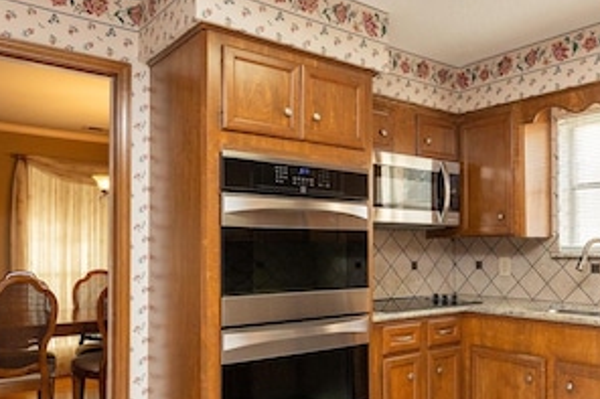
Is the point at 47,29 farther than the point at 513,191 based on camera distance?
No

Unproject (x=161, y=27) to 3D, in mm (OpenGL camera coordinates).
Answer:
(-602, 761, -2609)

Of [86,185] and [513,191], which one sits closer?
[513,191]

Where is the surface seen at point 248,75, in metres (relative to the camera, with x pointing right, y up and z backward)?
(-0.20, 0.51, -2.39)

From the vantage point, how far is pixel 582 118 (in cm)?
321

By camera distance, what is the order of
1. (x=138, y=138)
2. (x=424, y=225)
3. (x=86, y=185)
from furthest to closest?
(x=86, y=185) > (x=424, y=225) > (x=138, y=138)

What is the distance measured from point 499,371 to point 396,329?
0.65 m

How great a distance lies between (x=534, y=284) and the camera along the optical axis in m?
3.27

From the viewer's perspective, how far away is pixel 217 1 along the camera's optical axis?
91.5 inches

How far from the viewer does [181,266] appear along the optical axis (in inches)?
94.9

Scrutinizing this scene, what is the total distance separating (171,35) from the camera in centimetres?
251

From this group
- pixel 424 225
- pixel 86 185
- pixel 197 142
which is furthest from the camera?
pixel 86 185

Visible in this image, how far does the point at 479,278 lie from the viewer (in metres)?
3.62

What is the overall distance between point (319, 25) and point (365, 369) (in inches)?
65.7

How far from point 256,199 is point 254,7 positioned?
82 cm

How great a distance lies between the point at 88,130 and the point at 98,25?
3.55m

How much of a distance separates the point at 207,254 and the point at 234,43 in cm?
88

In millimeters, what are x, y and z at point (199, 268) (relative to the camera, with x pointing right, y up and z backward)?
(-390, -287, -2248)

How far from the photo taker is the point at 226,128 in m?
2.31

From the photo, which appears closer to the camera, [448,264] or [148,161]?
[148,161]

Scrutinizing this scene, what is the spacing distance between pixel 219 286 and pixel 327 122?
3.02ft

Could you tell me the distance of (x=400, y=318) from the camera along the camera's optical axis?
2.78 m

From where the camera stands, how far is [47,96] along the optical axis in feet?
15.4
